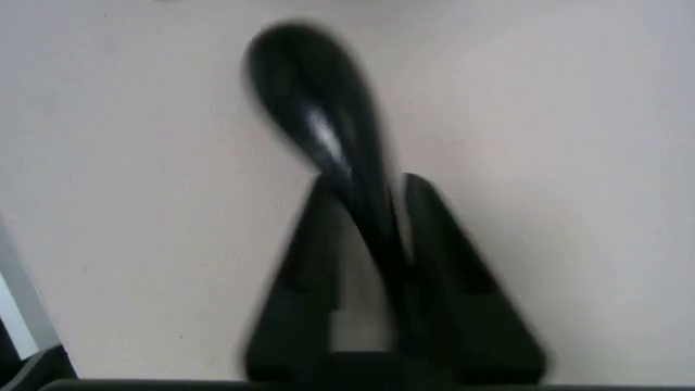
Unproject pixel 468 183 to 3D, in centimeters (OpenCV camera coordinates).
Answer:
(5.5, -0.5, 16.1)

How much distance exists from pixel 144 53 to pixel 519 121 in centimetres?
16.8

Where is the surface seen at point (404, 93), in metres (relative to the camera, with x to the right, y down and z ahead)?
(0.028, -0.048, 0.173)

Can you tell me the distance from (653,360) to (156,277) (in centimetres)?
23.9

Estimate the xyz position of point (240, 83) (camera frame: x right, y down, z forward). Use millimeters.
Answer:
(-48, -50, 161)

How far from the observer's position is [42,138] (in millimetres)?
143

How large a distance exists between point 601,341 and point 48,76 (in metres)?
0.28

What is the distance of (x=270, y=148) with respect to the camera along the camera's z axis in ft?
0.52

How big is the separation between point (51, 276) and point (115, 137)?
59 mm

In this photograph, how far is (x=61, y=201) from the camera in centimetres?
14.1

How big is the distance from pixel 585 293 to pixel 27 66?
264mm

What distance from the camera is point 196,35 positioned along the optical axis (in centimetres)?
16.1

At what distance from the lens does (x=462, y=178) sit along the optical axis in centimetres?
16.2

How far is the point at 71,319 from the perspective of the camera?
0.449 ft

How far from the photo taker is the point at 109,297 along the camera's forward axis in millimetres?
140

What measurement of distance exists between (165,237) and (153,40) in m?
0.09

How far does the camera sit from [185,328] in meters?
0.14

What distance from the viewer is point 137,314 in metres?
0.14
